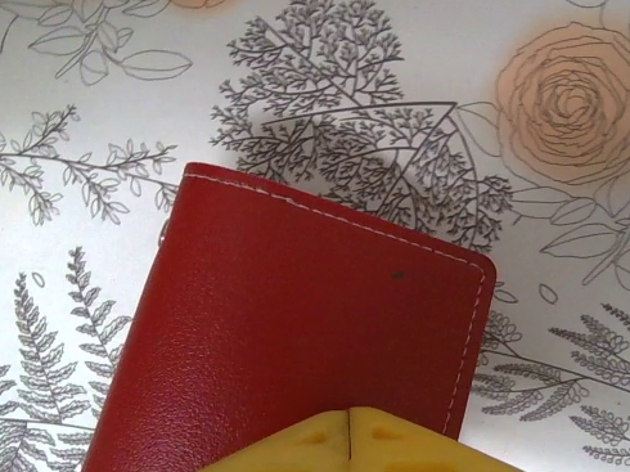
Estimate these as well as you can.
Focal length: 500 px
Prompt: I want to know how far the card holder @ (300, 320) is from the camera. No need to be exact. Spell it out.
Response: Ten centimetres

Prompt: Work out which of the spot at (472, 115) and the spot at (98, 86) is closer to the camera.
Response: The spot at (472, 115)

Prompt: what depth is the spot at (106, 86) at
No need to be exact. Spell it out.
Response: Fourteen centimetres

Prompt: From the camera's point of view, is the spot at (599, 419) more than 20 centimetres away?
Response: No

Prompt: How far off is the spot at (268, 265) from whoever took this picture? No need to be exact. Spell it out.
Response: Ten centimetres

